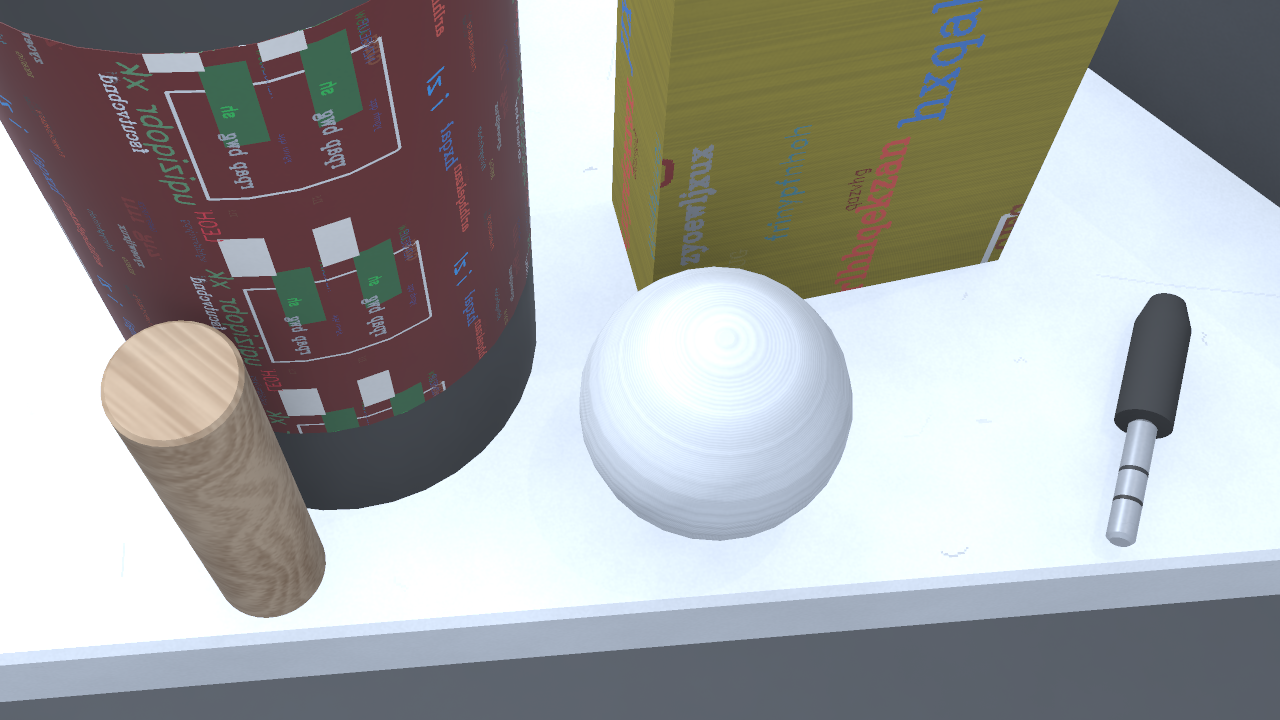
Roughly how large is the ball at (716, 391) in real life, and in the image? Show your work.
True span ≈ 5.5 cm
Edges: (716, 267), (716, 540)
Apparent span = 540 - 267 = 273 px
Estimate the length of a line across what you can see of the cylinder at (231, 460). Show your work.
True span ≈ 2.2 cm
Edges: (165, 504), (273, 434)
Apparent span = sqrt((273 - 165)^2 + (504 - 434)^2) = 129 px
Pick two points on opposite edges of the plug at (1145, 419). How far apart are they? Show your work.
True span ≈ 1.3 cm
Edges: (1115, 414), (1173, 425)
Apparent span = sqrt((1173 - 1115)^2 + (425 - 414)^2) = 59 px
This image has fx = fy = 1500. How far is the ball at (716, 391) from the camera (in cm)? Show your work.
Distance from the camera = focal length * true span / apparent span = 1500 * 5.5 / 273 = 30.2 cm
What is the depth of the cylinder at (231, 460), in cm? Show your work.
Distance from the camera = focal length * true span / apparent span = 1500 * 2.2 / 129 = 25.6 cm
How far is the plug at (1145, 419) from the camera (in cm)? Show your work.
Distance from the camera = focal length * true span / apparent span = 1500 * 1.3 / 59 = 33.1 cm
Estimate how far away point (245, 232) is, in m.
0.23
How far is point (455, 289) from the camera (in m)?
0.27
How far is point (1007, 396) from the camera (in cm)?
34.8
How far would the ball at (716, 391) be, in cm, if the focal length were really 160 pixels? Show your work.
Distance from the camera = focal length * true span / apparent span = 160 * 5.5 / 273 = 3.2 cm
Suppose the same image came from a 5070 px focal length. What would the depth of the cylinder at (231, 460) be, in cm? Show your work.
Distance from the camera = focal length * true span / apparent span = 5070 * 2.2 / 129 = 86.5 cm
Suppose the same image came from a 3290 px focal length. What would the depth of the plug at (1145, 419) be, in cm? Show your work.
Distance from the camera = focal length * true span / apparent span = 3290 * 1.3 / 59 = 72.5 cm
